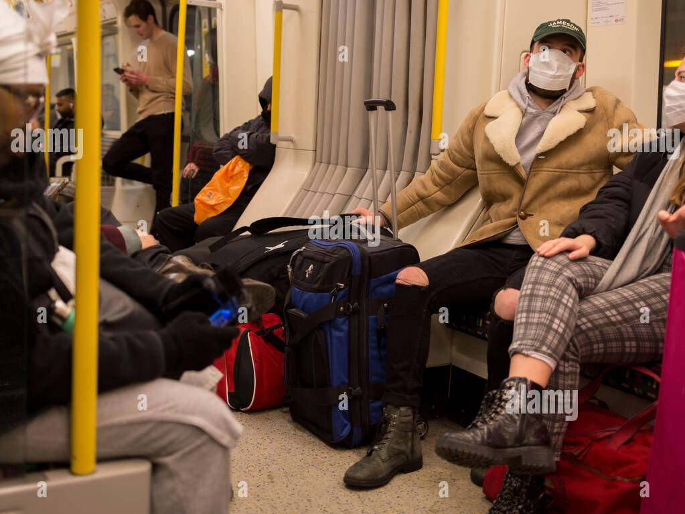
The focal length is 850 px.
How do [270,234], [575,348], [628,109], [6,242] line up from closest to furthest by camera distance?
1. [6,242]
2. [575,348]
3. [628,109]
4. [270,234]

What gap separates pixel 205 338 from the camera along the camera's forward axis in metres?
1.44

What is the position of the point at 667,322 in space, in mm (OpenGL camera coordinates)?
(829, -168, -2156)

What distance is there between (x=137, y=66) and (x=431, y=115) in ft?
14.6

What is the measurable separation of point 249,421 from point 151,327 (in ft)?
6.78

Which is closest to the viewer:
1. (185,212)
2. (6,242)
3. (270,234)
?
(6,242)

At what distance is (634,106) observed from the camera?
3406mm

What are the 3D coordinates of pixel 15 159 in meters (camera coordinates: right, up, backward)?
(-0.50, 0.15, -1.28)

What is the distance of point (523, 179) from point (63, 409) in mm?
2268

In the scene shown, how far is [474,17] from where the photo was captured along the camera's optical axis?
12.3 feet

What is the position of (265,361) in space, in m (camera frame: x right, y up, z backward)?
(-0.33, -0.44, -3.58)

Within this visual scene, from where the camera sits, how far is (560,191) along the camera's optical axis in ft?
10.4

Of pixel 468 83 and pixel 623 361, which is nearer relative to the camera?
pixel 623 361

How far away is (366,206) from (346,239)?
923mm

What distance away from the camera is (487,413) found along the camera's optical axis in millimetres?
2203

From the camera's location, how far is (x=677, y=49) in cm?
343

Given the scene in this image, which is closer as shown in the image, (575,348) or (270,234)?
(575,348)

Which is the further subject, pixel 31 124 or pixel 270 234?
pixel 270 234

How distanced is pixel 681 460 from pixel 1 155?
1718 millimetres

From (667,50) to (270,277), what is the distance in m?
1.88

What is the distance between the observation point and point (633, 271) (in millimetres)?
2600

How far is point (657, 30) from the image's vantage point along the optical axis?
342cm

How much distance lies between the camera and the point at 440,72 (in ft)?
11.7
